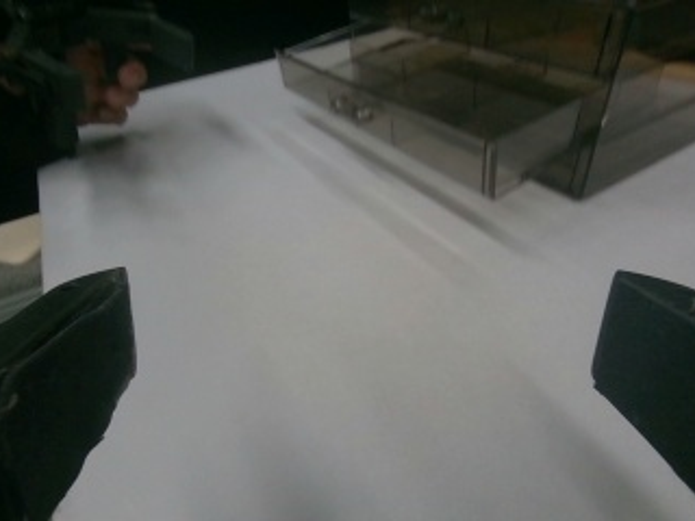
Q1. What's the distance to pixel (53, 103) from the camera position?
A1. 0.258 m.

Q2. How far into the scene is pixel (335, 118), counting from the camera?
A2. 0.406 m.

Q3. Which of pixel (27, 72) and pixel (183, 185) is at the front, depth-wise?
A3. Pixel (27, 72).

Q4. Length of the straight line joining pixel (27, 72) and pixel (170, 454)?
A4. 0.227 m.

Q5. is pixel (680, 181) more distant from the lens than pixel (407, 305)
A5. Yes.

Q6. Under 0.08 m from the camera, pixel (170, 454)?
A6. No.

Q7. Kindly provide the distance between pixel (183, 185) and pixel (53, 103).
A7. 0.100 m.

